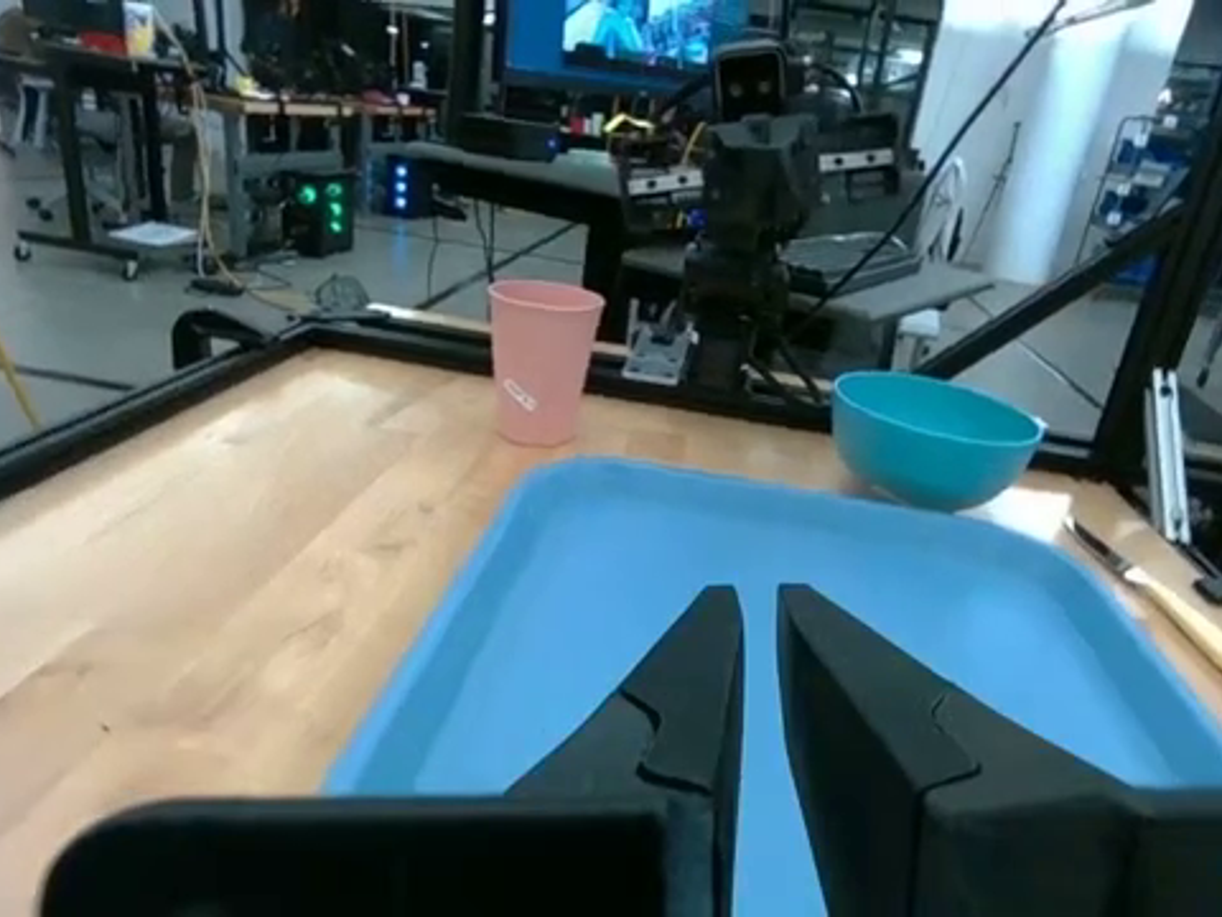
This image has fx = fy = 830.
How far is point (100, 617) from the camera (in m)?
0.357
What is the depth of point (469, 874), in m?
0.036
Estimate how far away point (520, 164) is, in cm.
124.1
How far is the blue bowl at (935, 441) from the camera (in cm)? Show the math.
True span ≈ 13.1 cm
Edge pixels: (834, 419), (1024, 467)
Span in the image = √((1024 − 834)² + (467 − 419)²) = 196 px
Distance = focal length × true span / span in the image = 830 × 13.1 / 196 = 55.5 cm
